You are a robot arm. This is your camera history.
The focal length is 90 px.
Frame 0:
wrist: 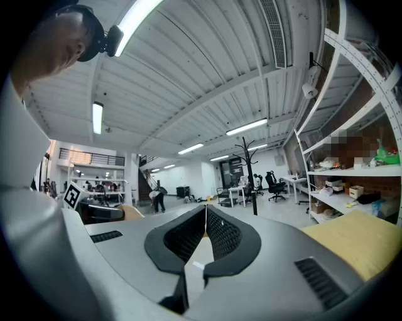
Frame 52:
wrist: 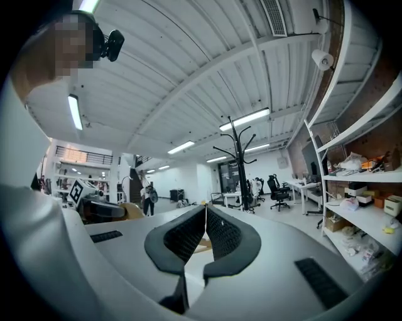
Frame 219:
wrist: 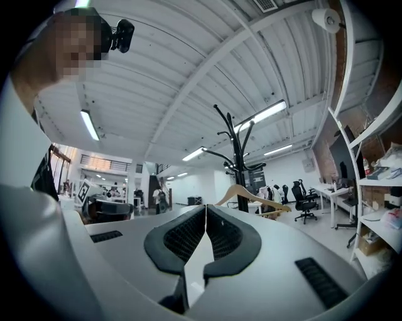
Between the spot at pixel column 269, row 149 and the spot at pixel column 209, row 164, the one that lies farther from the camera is the spot at pixel column 209, row 164.
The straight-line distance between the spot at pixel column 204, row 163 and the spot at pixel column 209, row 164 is 0.29 metres.
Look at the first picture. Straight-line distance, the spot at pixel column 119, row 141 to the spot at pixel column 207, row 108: 3.63 metres.
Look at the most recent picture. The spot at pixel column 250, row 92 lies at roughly 1.49 metres from the camera.
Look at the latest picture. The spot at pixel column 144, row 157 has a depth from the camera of 3.70 metres.
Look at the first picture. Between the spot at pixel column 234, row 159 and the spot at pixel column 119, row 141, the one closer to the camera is the spot at pixel column 119, row 141.
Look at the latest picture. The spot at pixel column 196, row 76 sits 1.06 metres from the camera.
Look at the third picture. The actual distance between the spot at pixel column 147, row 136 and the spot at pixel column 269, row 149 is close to 4.88 metres.
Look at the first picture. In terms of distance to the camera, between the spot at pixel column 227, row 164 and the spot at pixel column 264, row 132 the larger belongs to the spot at pixel column 227, row 164.
